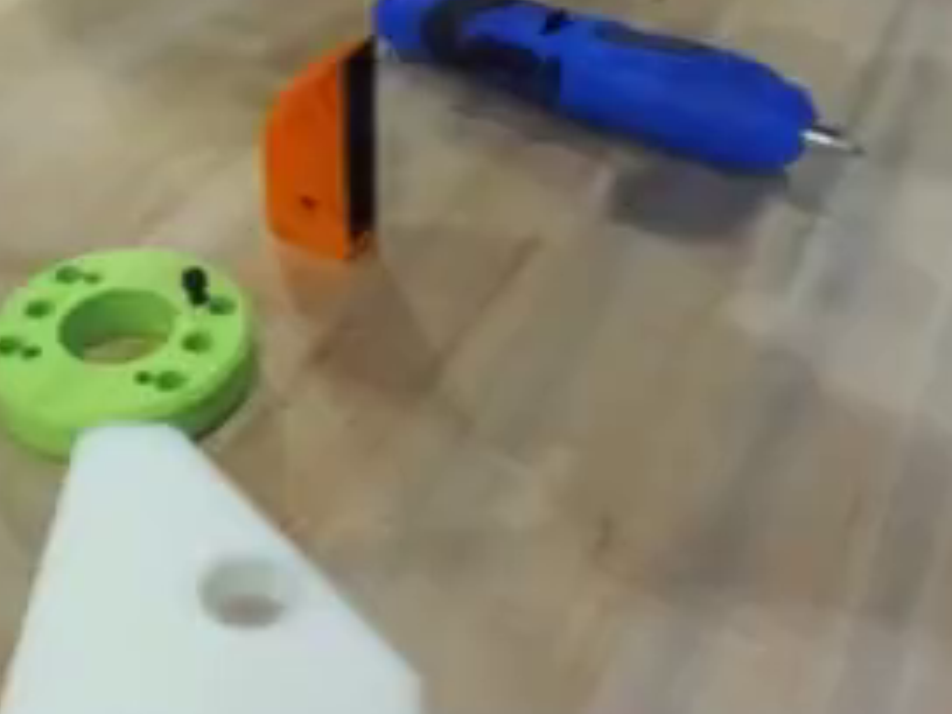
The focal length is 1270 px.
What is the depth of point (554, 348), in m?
0.442
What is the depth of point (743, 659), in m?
0.342
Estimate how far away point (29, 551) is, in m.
0.369
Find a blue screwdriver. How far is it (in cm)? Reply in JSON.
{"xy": [649, 85], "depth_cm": 51.7}
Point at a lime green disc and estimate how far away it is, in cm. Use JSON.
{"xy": [120, 341], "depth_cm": 44.1}
